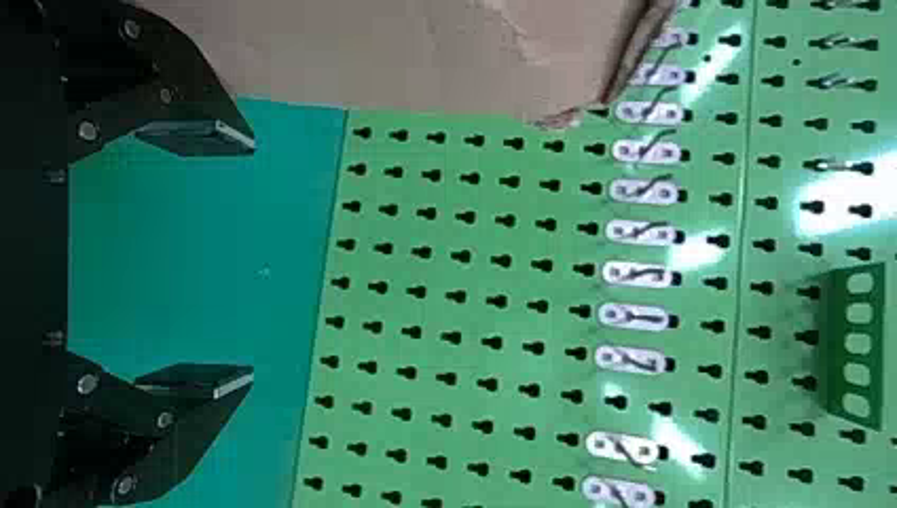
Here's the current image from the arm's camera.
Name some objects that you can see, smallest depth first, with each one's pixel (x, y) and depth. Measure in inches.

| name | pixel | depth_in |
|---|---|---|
| green tool holder | [853, 320] | 19.4 |
| green metal pegboard | [817, 202] | 21.5 |
| green tool holder | [515, 314] | 22.6 |
| green metal pegboard | [513, 314] | 22.7 |

